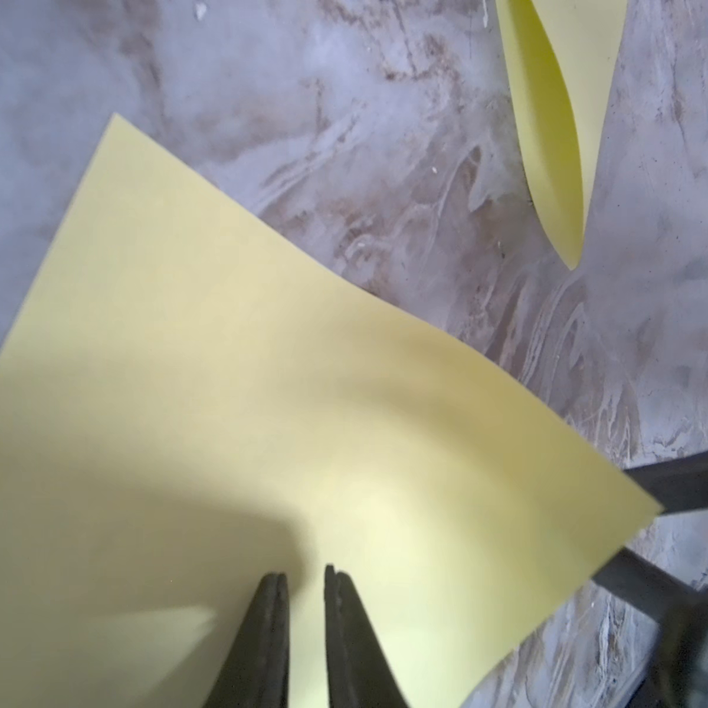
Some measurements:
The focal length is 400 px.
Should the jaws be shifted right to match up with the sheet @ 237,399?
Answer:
no
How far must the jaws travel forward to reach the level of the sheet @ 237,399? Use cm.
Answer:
0.9 centimeters
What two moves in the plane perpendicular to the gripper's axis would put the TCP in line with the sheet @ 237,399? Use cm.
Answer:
left: 1.5 centimeters, up: 4.4 centimeters
